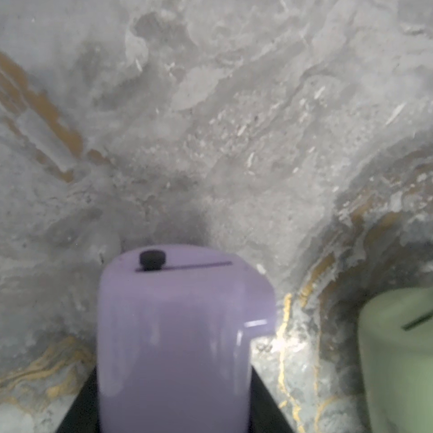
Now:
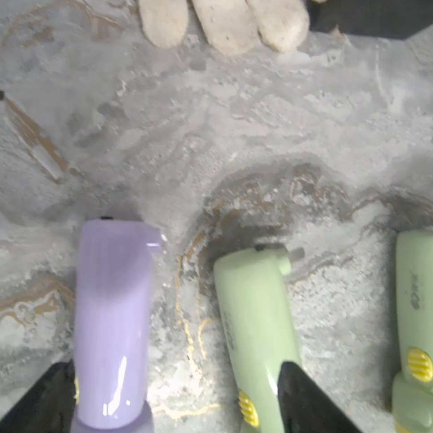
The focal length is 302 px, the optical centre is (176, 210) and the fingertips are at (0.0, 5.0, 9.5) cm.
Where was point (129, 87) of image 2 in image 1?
out of view
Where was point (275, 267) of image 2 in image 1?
out of view
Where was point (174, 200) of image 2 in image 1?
[280, 202]
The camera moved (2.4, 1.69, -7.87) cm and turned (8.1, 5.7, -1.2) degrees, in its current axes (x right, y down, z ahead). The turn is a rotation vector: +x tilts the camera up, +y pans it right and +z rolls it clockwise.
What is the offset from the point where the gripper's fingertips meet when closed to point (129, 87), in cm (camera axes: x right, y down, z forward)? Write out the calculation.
Same point in image 1: out of view, so can't triangulate
Depth by eye ~ 16.8 cm
Right of the camera ~ -2.6 cm
Down from the camera ~ -6.4 cm
Offset = (right, down, depth) - fingertips = (-2.6, -6.4, 16.8) - (0.0, 5.0, 9.5) = (-2.6, -11.4, 7.3) cm
Between the fingers? no
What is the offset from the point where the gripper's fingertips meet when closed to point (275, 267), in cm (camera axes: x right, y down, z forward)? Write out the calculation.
Same point in image 1: out of view, so can't triangulate
Depth by eye ~ 15.4 cm
Right of the camera ~ 5.0 cm
Down from the camera ~ 2.7 cm
Offset = (right, down, depth) - fingertips = (5.0, 2.7, 15.4) - (0.0, 5.0, 9.5) = (5.0, -2.3, 5.9) cm
Between the fingers? no
